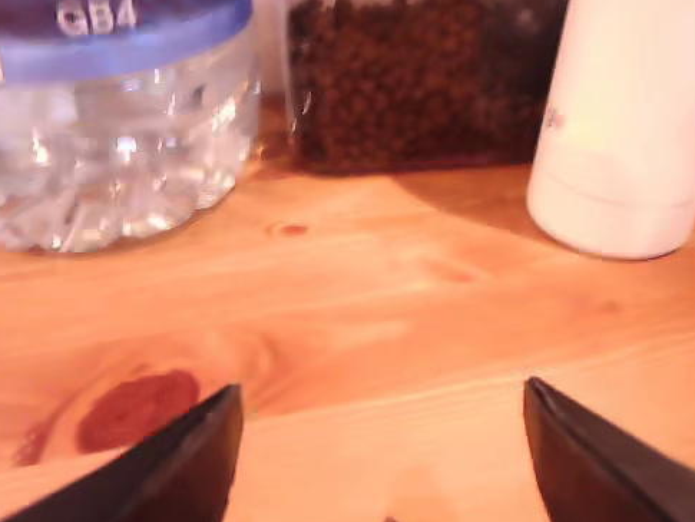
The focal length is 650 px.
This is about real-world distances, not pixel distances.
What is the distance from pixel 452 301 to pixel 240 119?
115mm

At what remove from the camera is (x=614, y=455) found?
0.316 feet

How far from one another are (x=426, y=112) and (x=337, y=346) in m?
0.127

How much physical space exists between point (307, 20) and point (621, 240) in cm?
15.7

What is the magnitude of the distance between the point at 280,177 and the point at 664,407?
0.623 ft

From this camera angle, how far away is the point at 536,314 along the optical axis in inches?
9.38

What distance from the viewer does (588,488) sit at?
0.331ft

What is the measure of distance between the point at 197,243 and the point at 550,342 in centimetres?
14.4

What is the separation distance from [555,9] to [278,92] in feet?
0.534

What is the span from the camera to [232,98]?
0.259 meters

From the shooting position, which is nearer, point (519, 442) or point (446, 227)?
point (519, 442)

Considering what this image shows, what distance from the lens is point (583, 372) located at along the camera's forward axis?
0.217 meters

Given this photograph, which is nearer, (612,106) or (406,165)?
(612,106)

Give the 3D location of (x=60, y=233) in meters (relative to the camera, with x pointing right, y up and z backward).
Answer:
(-0.111, 0.011, -0.252)

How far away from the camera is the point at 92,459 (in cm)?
18.9

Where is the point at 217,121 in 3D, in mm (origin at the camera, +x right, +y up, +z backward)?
(-52, 55, -257)

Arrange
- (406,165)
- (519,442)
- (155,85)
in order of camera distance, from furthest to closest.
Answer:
(406,165), (155,85), (519,442)

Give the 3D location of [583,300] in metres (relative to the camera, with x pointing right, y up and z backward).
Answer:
(0.088, -0.015, -0.245)

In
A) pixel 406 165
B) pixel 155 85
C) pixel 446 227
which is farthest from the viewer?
pixel 406 165

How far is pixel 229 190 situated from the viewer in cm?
30.2

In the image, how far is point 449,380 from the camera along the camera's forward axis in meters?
0.214

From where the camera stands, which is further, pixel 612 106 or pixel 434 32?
pixel 434 32

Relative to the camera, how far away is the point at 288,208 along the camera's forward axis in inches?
11.44
